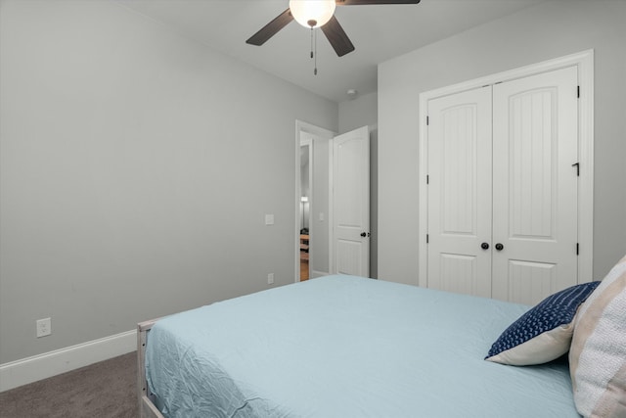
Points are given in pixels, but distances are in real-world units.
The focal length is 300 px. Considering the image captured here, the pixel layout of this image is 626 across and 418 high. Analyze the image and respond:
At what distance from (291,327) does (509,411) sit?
2.57 ft

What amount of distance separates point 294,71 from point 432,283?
9.27ft

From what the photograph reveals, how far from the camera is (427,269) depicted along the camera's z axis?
9.70ft

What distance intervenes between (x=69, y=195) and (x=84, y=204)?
11 cm

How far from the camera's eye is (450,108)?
9.28 feet

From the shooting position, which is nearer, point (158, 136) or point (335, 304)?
point (335, 304)

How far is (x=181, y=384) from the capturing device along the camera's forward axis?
3.66 feet

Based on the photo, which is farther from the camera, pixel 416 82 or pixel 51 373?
pixel 416 82

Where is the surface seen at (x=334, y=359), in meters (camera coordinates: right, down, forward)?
(0.07, 0.51, 1.01)

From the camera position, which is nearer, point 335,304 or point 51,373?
point 335,304

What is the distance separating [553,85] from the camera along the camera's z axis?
2324 mm

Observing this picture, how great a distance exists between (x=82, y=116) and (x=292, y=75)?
2273 millimetres

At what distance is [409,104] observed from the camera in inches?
122

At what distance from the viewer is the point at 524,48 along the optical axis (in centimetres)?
246

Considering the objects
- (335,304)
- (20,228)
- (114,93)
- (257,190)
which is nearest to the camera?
(335,304)

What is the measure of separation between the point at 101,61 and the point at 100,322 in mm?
2019

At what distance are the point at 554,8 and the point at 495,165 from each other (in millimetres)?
1257

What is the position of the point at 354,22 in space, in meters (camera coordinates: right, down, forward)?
(0.37, -1.65, 2.63)

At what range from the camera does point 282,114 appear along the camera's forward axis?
375 cm

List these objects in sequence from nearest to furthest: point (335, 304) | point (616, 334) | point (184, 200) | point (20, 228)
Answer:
point (616, 334) < point (335, 304) < point (20, 228) < point (184, 200)

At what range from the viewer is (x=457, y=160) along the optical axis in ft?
9.16

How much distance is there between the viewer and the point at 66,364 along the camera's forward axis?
2.12m

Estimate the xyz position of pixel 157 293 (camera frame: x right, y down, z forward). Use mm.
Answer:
(-1366, 741, 2625)
